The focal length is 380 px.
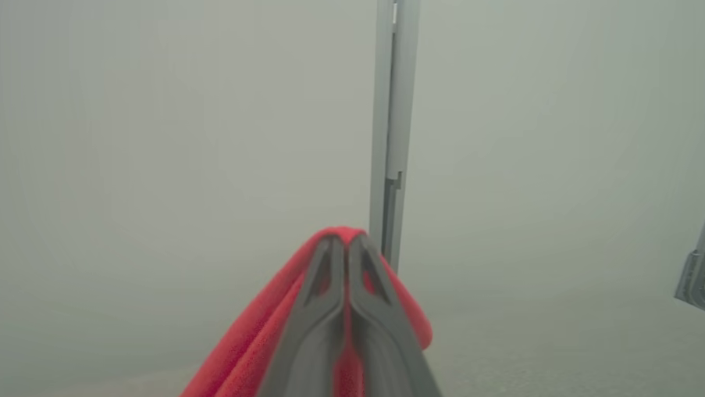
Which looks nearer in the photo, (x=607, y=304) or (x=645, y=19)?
(x=607, y=304)

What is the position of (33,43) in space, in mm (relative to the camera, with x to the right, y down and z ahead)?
(-412, -201, 489)

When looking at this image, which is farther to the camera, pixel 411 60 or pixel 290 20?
pixel 411 60

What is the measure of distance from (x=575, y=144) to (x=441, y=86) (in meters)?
0.359

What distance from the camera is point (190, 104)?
1.889 ft

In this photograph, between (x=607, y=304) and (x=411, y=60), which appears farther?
(x=411, y=60)

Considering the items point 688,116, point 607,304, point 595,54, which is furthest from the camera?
point 688,116

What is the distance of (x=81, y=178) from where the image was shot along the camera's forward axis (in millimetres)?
549

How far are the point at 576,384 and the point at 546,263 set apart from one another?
580 millimetres

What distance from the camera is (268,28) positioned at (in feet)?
1.918

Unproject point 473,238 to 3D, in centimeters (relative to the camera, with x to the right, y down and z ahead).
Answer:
(26.4, 8.8, 82.5)

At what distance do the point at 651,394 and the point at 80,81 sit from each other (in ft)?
2.574

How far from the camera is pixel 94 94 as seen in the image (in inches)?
20.86

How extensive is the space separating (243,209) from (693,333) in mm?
685

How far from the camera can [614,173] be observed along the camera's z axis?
88.6 cm

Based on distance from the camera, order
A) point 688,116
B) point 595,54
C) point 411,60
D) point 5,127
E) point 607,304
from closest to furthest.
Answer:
1. point 5,127
2. point 607,304
3. point 411,60
4. point 595,54
5. point 688,116

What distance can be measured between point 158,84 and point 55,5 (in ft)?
0.489

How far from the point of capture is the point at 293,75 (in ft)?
2.016

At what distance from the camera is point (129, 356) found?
2.077ft

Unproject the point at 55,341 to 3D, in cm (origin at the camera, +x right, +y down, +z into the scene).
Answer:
(-47.3, 22.7, 58.6)

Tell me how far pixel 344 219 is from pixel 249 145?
0.705 feet

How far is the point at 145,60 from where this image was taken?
0.541 metres

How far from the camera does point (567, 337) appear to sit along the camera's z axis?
46.8cm
